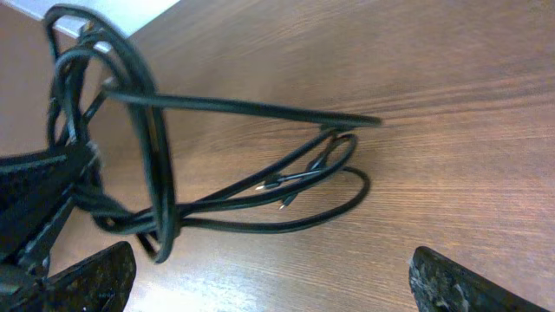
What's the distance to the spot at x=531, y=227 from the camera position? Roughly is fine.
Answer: 0.21 meters
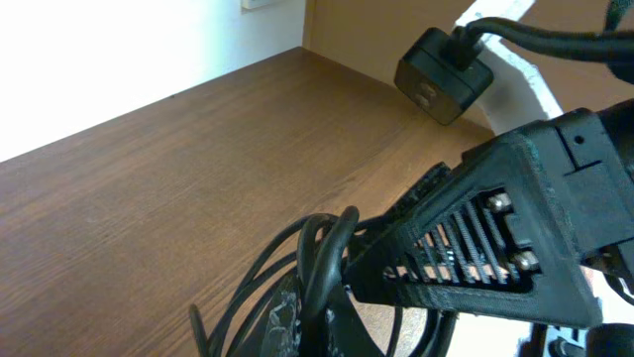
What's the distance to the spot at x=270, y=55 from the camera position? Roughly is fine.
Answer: 0.88 meters
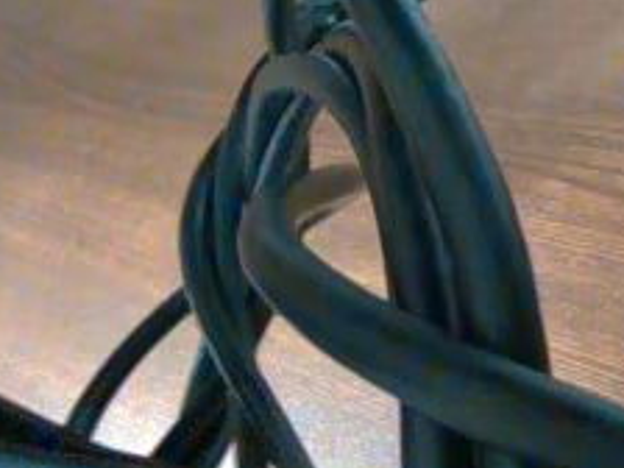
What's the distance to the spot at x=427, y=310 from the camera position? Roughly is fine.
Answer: 0.07 meters
